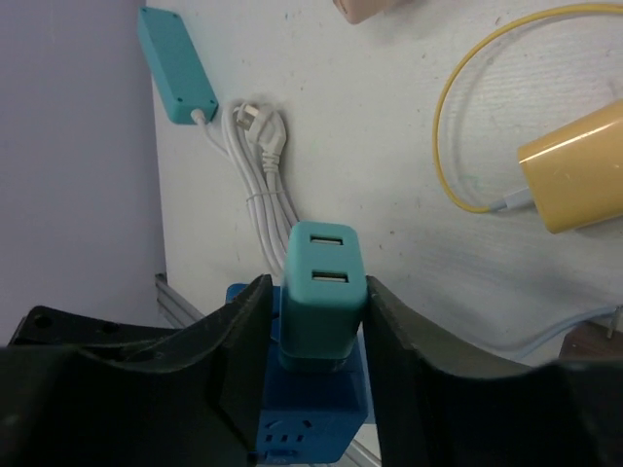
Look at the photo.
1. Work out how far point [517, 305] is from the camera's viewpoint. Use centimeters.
20.2 centimeters
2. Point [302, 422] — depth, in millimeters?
145 millimeters
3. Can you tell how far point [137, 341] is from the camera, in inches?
8.1 inches
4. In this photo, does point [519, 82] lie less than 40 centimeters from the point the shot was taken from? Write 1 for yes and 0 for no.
1
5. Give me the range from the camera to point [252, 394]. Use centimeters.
10.2 centimeters
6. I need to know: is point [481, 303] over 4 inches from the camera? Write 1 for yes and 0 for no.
1
